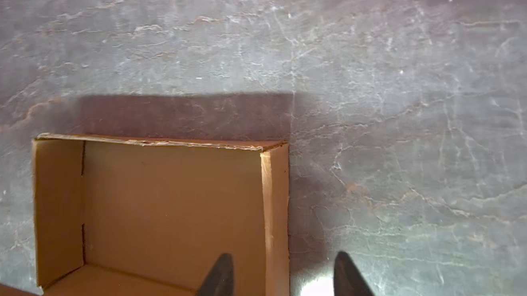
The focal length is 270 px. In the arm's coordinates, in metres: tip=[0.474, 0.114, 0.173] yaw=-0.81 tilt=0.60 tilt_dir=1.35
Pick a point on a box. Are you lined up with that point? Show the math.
Box: pixel (167, 206)
Going straight down, the gripper lands at: (338, 180)
Offset right in the picture: about -0.189 m
Offset up in the picture: about -0.039 m
Picture right, in the arm's axes = (cos(yaw), sin(yaw)) = (cos(-0.81), sin(-0.81)) = (0.689, -0.724)
Picture up, in the arm's axes = (-sin(yaw), cos(yaw)) = (0.724, 0.689)
Move = offset right * picture right + offset up * picture up = -0.189 * (0.689, -0.724) + (-0.039) * (0.724, 0.689) = (-0.158, 0.110) m
Goal = tip + move = (0.474, 0.114) + (-0.158, 0.110) = (0.316, 0.224) m
Length of the move = sqrt((-0.158)^2 + 0.110^2) = 0.193 m
Lined up (within 0.02 m)? 0.193 >= 0.02, so no
